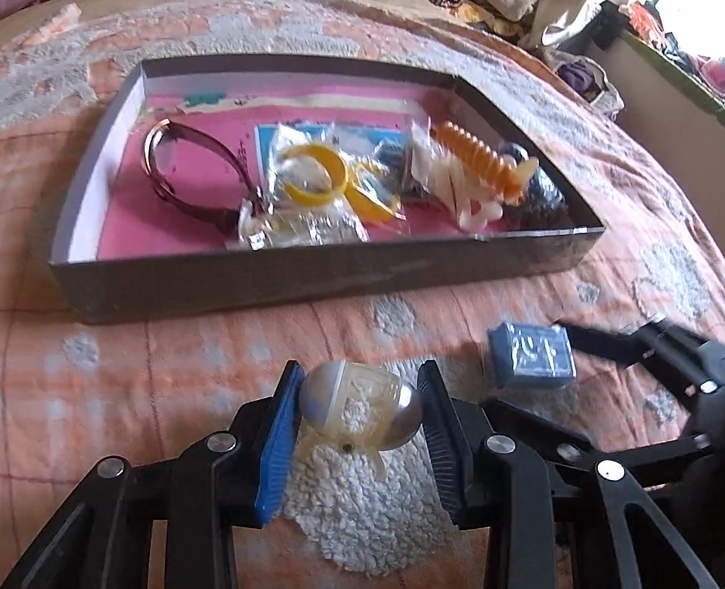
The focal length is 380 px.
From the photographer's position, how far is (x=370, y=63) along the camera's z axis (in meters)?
0.298

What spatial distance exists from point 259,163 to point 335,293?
10.7cm

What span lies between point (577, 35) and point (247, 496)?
6.717 ft

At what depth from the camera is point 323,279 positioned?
6.31 inches

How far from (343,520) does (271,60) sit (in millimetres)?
327

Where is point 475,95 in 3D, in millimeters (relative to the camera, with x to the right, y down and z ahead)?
(108, -187, 311)

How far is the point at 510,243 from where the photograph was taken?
0.181 meters

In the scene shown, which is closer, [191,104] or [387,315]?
[387,315]

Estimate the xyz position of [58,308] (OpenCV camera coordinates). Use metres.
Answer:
(-0.142, 0.008, 0.134)

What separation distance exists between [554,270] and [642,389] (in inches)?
4.01

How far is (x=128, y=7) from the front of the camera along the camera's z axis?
0.474 metres

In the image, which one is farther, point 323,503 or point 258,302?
point 258,302

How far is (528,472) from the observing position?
2.70 inches

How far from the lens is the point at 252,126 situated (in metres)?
0.243

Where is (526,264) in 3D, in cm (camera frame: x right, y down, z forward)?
(9.7, -1.7, 20.7)

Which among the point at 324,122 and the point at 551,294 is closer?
the point at 551,294

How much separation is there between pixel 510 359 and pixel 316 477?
98 mm

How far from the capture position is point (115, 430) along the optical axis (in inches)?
4.58

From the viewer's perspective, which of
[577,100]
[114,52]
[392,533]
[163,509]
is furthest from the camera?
[577,100]

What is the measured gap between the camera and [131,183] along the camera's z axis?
189 mm

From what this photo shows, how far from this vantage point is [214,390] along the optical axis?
0.138 m

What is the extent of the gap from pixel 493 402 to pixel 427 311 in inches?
2.25

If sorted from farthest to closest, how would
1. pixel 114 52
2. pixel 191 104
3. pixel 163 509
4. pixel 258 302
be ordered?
pixel 114 52, pixel 191 104, pixel 258 302, pixel 163 509
